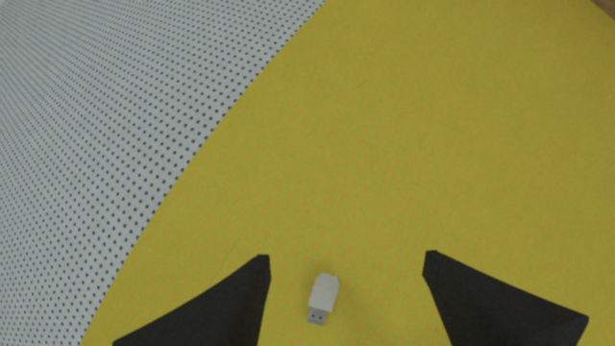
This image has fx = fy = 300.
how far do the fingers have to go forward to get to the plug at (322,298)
Approx. 0.06 m.
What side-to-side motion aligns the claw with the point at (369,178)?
My estimate is 0.03 m right.
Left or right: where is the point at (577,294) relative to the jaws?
Right, that's it.
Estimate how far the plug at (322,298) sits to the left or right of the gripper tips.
Best guess: 0.01 m left.
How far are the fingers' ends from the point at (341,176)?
Approximately 0.12 m.
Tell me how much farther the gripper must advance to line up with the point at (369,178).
I'd say 0.12 m.
